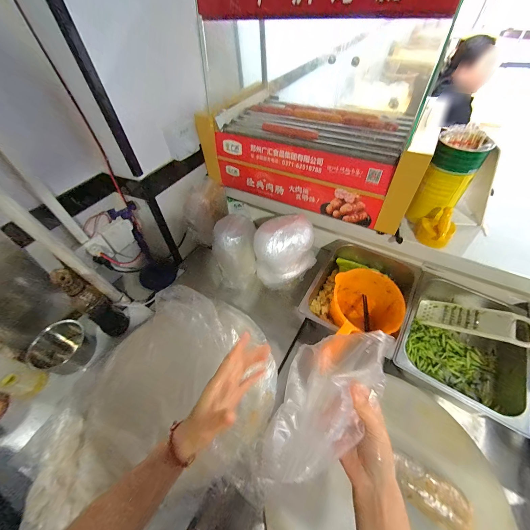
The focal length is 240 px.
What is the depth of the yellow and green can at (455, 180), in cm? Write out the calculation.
Edge pixels: (477, 126), (410, 223)
True span ~ 27.7 cm
Apparent span = sqrt((477 - 410)**2 + (223 - 126)**2) = 118 px
Distance = focal length * true span / apparent span = 240 * 27.7 / 118 = 56.3 cm
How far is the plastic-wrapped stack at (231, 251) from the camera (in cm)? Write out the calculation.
Edge pixels: (235, 213), (234, 288)
True span ~ 23.2 cm
Apparent span = sqrt((235 - 234)**2 + (288 - 213)**2) = 75 px
Distance = focal length * true span / apparent span = 240 * 23.2 / 75 = 74.2 cm
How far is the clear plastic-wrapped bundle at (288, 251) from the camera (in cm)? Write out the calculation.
Edge pixels: (281, 215), (281, 287)
True span ~ 20.5 cm
Apparent span = 287 - 215 = 72 px
Distance = focal length * true span / apparent span = 240 * 20.5 / 72 = 68.3 cm
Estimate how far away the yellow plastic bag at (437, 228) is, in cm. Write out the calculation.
Edge pixels: (413, 228), (456, 228)
True span ~ 10.1 cm
Apparent span = 456 - 413 = 43 px
Distance = focal length * true span / apparent span = 240 * 10.1 / 43 = 56.4 cm
